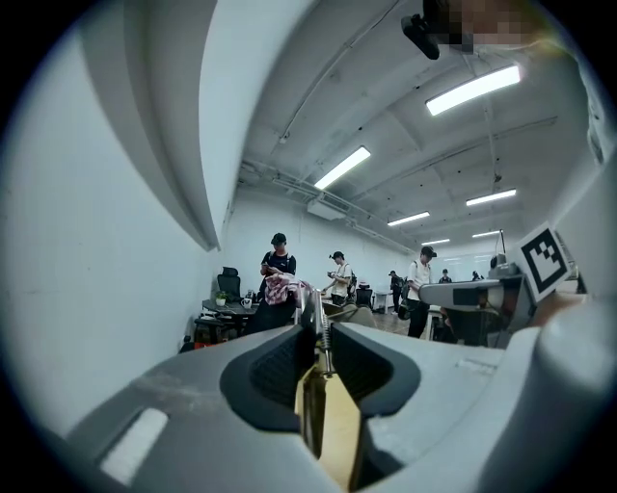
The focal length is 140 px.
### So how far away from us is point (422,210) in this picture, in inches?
About 154 in from the camera.

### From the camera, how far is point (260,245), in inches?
That's 121 in.

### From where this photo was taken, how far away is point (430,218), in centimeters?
Roughly 424 cm from the viewpoint.

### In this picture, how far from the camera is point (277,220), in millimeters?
The depth is 3321 mm.

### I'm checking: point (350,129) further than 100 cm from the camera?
yes

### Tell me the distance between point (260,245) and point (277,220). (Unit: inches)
Just about 28 in.

